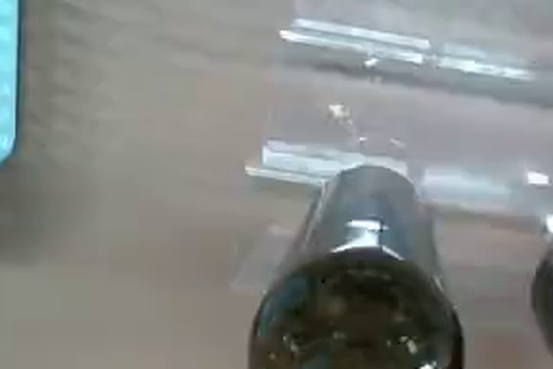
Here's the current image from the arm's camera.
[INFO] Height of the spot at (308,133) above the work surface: 0 mm
